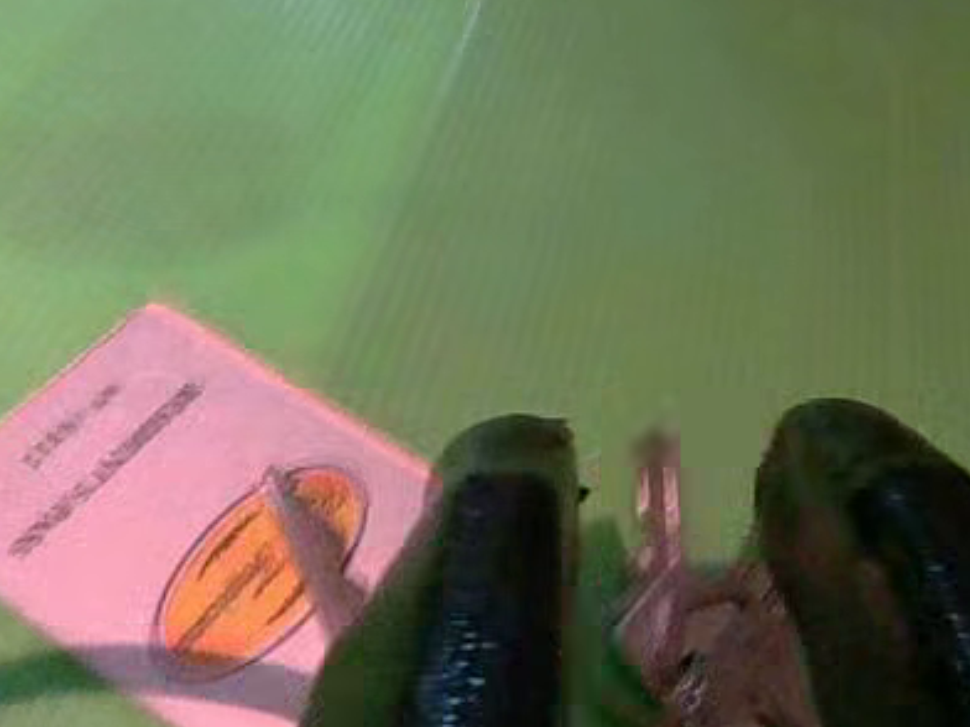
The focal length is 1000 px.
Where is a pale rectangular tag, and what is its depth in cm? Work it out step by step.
Pixel: (159, 522)
Opposite edges: (77, 657), (283, 375)
Span in pixels = √((283 − 77)² + (657 − 375)²) = 349 px
True span ≈ 5.4 cm
Distance from the camera = focal length × true span ÷ span in pixels = 1000 × 5.4 ÷ 349 = 15.5 cm
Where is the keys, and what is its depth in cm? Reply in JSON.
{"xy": [696, 646], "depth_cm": 15.2}
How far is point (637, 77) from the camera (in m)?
0.243
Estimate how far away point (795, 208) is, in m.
0.225
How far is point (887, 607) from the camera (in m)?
0.070
